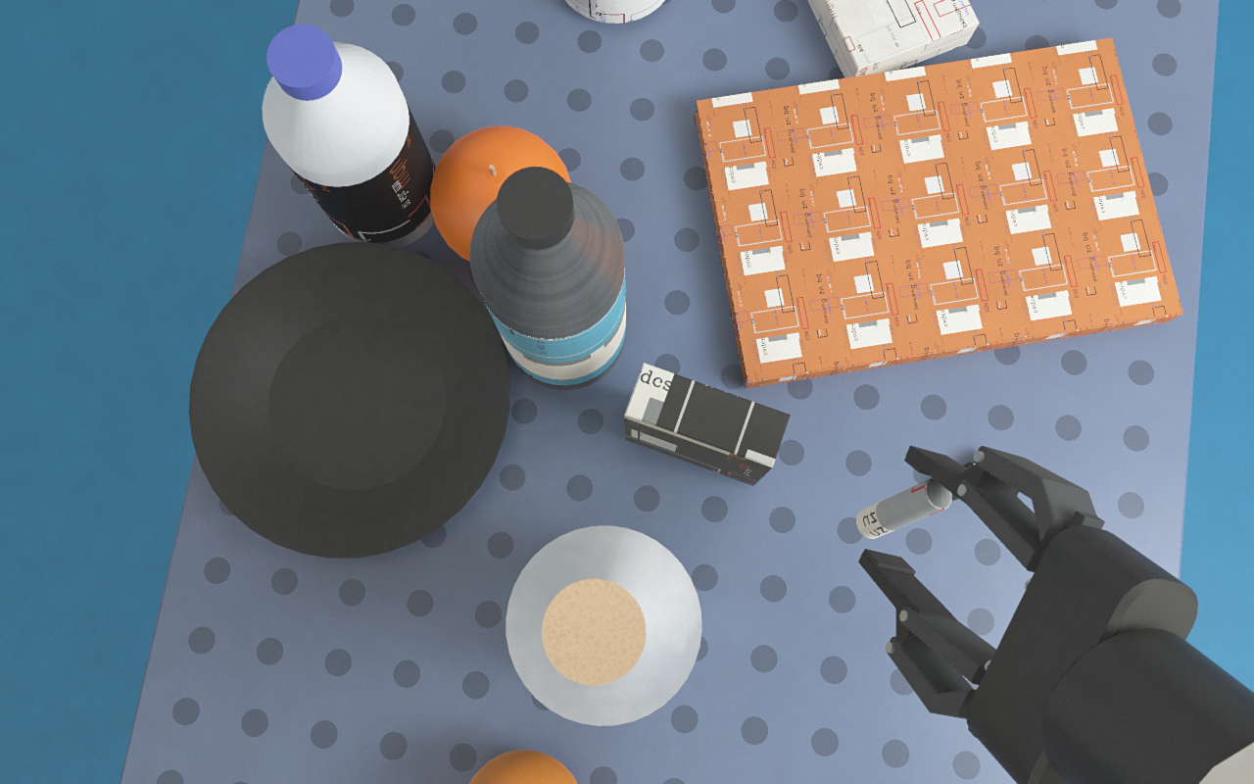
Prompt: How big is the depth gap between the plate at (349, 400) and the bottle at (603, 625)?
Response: approximately 12.4 inches

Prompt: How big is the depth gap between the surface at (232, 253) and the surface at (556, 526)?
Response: approximately 29.1 inches

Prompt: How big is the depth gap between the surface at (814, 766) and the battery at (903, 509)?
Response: approximately 4.5 inches

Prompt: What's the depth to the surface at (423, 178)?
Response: approximately 24.1 inches

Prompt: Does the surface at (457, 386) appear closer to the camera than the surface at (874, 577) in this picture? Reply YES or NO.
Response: NO

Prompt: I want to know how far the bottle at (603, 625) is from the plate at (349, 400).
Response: approximately 13.9 inches

